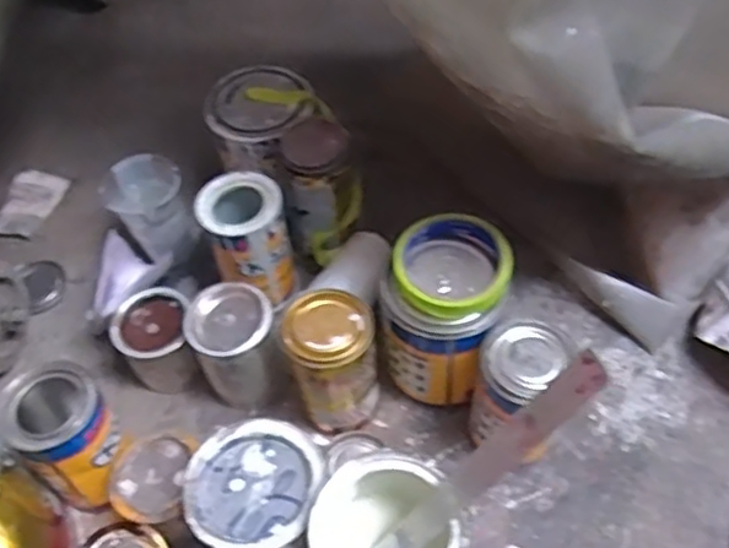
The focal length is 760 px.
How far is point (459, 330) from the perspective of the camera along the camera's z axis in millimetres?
594

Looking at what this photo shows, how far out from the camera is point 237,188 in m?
0.712

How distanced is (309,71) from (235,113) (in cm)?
31.8

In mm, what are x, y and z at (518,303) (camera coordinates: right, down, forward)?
(157, 30, 771)

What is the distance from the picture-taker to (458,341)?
0.592 m

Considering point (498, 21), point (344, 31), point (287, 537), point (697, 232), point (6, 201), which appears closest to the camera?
point (498, 21)

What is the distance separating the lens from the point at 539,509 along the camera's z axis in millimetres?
642

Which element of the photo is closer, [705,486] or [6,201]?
[705,486]

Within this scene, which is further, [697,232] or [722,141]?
[697,232]

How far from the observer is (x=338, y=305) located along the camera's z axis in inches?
24.21

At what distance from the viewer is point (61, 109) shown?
0.992m

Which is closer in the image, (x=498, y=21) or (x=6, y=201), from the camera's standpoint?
(x=498, y=21)

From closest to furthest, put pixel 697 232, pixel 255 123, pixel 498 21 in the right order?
pixel 498 21
pixel 697 232
pixel 255 123

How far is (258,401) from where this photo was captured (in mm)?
720

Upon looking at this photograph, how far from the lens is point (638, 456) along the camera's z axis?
0.664 metres

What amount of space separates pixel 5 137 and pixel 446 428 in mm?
665

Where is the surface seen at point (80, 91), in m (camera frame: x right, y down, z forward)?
(-0.379, -0.244, 1.012)

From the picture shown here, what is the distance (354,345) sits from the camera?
589 millimetres

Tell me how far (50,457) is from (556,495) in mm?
410

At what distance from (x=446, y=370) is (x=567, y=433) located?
0.411 ft

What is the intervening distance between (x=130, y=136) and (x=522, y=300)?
552mm

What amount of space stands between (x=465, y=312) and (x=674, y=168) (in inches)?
7.30

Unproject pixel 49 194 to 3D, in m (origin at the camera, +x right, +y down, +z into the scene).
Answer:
(-0.370, -0.094, 0.893)
